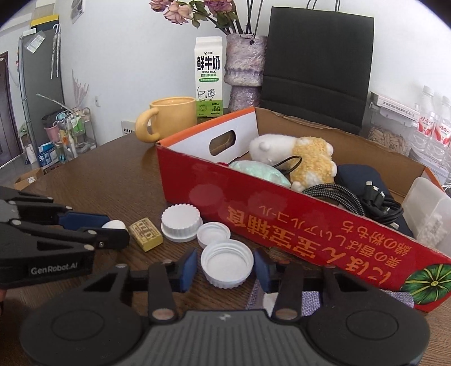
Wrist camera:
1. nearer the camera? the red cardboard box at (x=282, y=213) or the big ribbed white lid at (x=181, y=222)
Between the red cardboard box at (x=282, y=213) and the big ribbed white lid at (x=181, y=222), the one closer to the camera is the red cardboard box.
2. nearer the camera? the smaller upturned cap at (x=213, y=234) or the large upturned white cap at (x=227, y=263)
Between the smaller upturned cap at (x=213, y=234) and the large upturned white cap at (x=227, y=263), the one closer to the camera is the large upturned white cap.
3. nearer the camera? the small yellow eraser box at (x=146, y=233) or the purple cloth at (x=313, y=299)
Between the small yellow eraser box at (x=146, y=233) and the purple cloth at (x=313, y=299), the one closer to the camera is the purple cloth.
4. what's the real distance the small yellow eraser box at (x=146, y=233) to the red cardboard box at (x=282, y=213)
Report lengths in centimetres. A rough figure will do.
The Euclidean distance from the small yellow eraser box at (x=146, y=233) to the red cardboard box at (x=282, y=213) measures 12 cm.
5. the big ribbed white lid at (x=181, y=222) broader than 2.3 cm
yes
